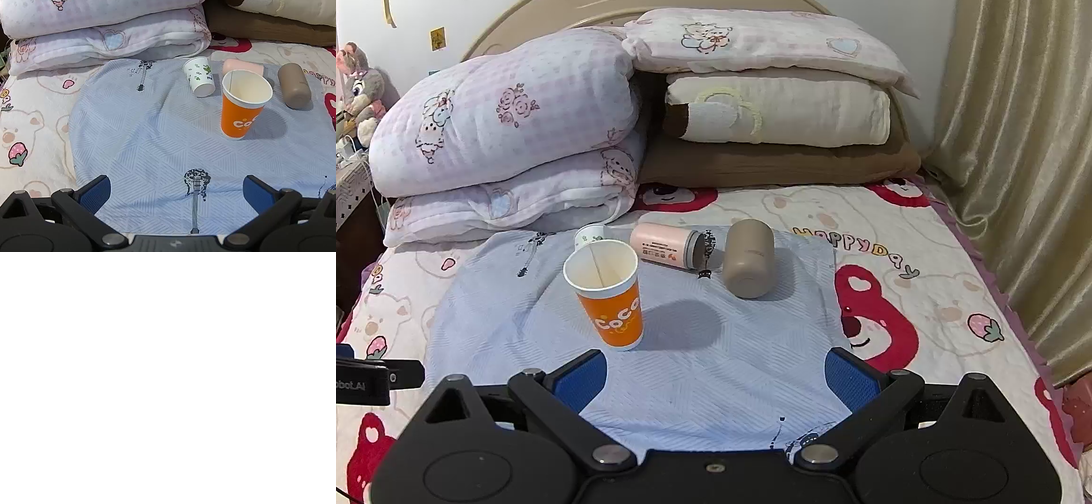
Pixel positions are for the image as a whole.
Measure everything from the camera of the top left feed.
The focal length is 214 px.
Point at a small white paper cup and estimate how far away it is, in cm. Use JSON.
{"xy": [200, 79], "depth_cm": 48.2}
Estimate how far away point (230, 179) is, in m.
0.398
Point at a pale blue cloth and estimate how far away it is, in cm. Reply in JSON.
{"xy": [143, 137], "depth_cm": 45.4}
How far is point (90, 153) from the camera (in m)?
0.434
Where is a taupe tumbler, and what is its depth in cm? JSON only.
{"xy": [294, 85], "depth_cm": 45.5}
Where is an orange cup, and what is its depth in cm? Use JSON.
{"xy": [243, 107], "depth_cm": 34.7}
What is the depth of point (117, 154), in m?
0.432
